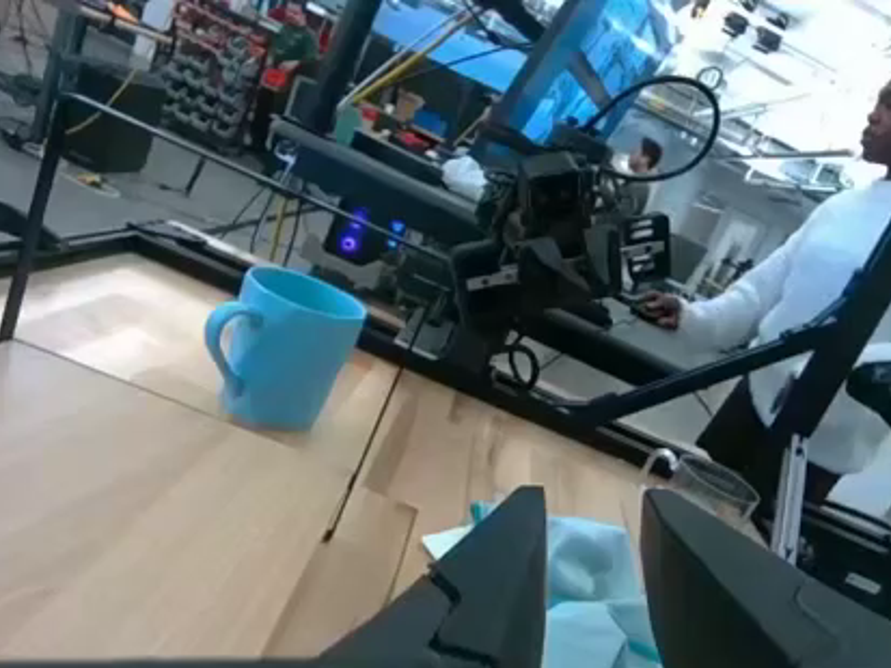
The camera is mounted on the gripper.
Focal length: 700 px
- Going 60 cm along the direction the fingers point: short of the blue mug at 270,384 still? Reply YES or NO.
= NO
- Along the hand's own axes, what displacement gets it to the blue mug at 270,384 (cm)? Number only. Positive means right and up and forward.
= (-17, -8, 30)
